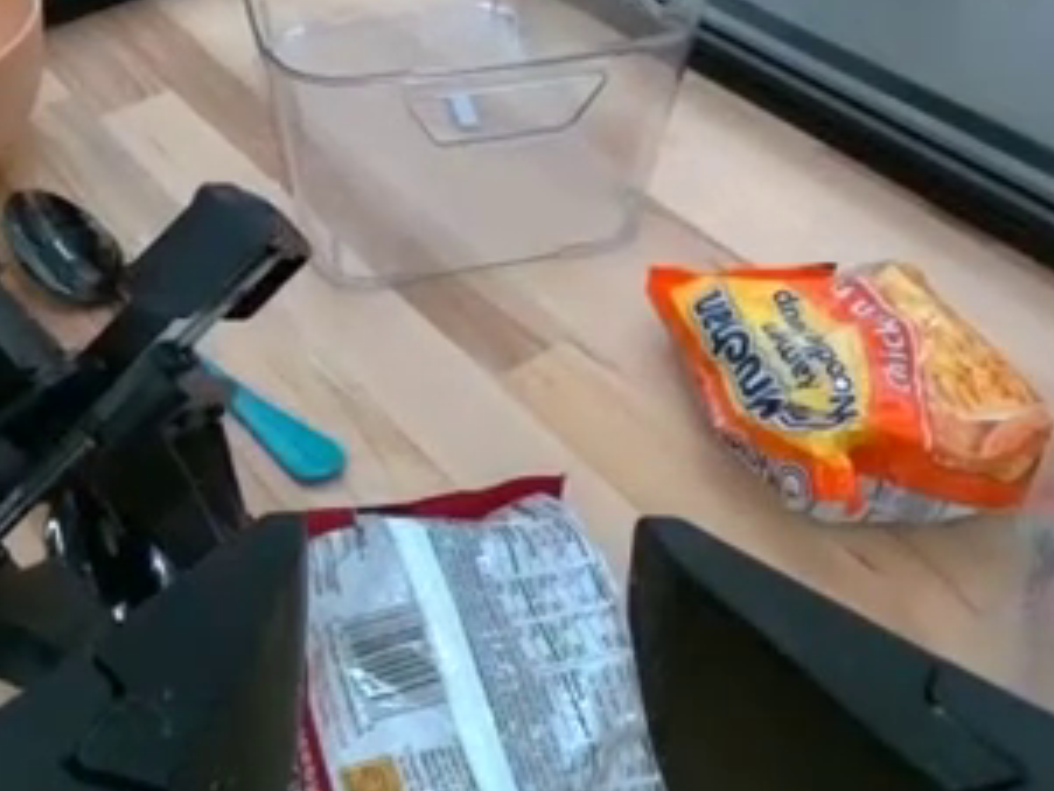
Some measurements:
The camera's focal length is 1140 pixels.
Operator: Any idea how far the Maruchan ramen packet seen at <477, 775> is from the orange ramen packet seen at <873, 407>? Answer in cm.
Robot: The distance is about 17.7 centimeters.
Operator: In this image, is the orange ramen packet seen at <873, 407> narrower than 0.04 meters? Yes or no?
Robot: No
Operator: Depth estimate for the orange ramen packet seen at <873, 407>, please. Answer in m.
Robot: Depth: 0.363 meters.
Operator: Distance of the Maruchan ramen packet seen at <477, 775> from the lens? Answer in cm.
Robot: It's about 29.1 centimeters away.
